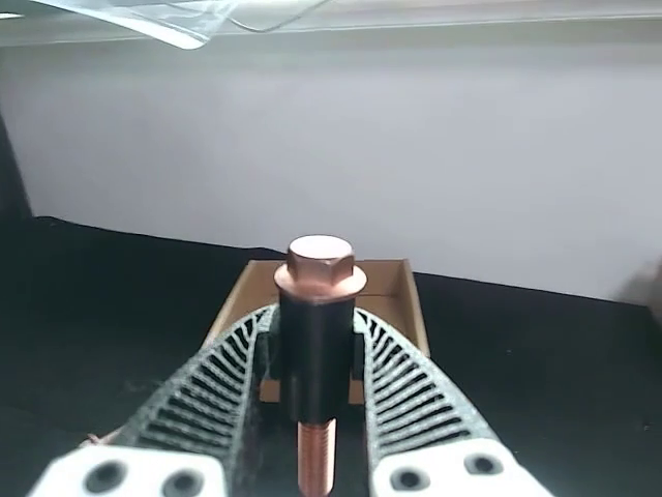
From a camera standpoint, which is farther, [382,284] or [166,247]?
[166,247]

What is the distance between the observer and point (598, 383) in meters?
0.33

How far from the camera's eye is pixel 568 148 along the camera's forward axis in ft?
1.38

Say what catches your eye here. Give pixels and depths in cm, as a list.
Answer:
- cardboard box (392, 281): 44.8 cm
- copper bolt (320, 267): 11.8 cm
- black sleeve (309, 357): 12.3 cm

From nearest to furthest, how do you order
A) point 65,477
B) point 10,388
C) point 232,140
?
point 65,477, point 10,388, point 232,140

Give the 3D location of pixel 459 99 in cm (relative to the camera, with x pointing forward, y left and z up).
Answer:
(43.6, -10.9, 13.9)

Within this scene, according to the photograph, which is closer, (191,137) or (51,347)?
(51,347)

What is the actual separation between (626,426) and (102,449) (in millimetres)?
320

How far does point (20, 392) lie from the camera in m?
0.34

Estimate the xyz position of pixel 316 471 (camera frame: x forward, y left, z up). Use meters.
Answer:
(0.142, 0.008, -0.067)

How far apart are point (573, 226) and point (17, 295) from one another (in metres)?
0.56

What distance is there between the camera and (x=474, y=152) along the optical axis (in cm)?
44.9

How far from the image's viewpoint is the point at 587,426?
0.977ft

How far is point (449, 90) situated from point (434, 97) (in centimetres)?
1.5

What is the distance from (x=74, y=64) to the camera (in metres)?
0.57

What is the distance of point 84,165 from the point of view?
627 millimetres

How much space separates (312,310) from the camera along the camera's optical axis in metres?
0.12

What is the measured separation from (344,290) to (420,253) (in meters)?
0.39
